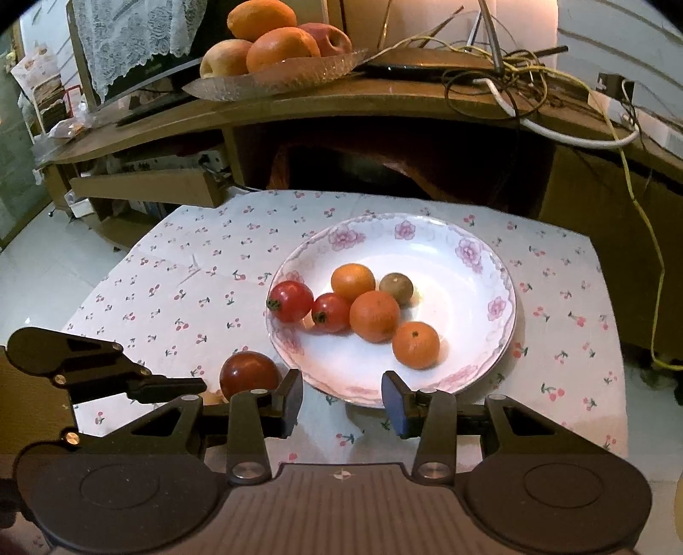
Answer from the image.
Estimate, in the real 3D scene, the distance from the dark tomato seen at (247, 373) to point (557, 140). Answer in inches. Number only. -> 12.7
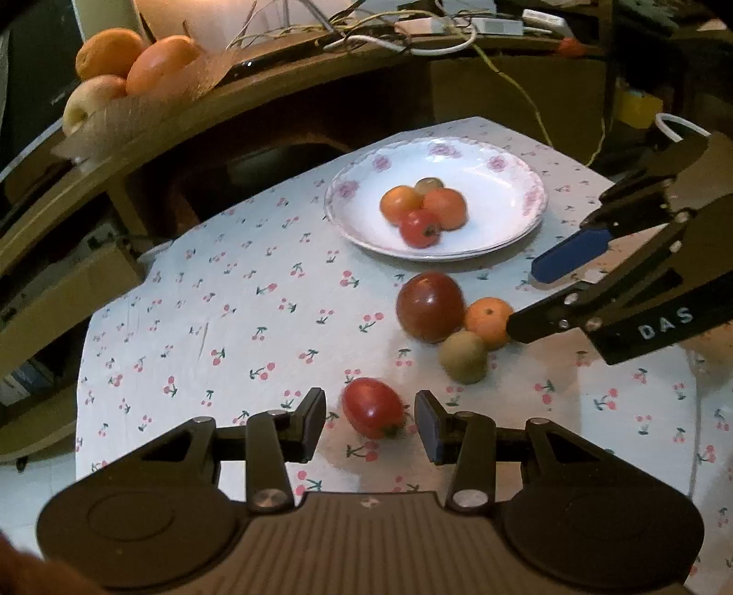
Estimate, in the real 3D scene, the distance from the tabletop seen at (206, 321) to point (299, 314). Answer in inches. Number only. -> 3.2
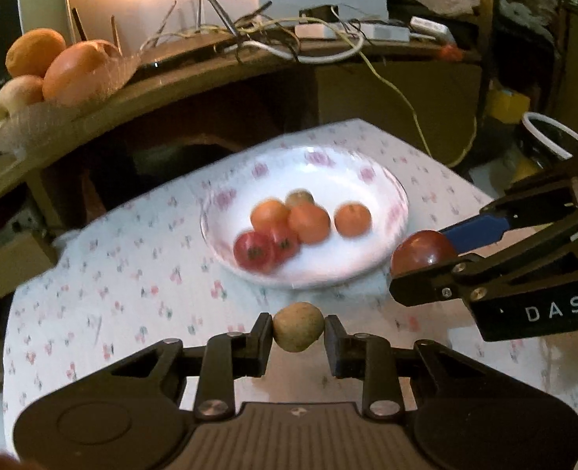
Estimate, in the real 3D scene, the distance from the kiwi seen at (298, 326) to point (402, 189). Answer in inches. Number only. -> 6.7
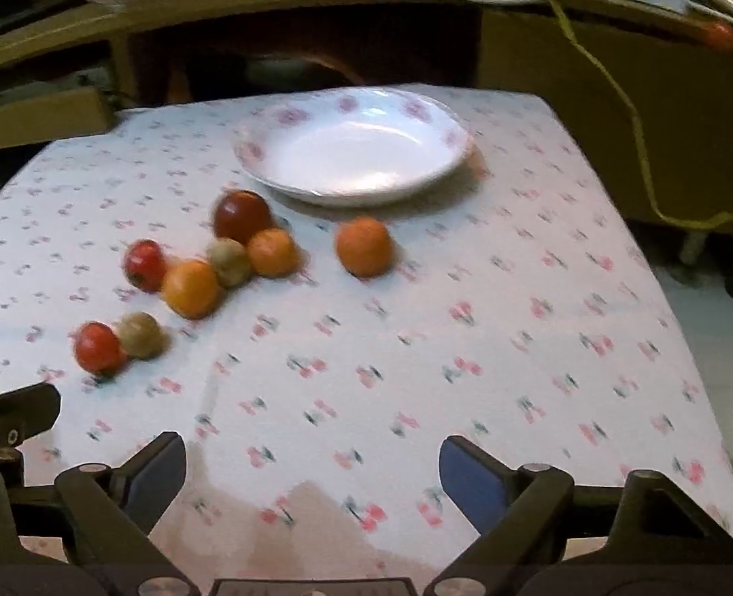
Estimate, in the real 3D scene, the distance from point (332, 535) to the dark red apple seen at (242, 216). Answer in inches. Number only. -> 8.0
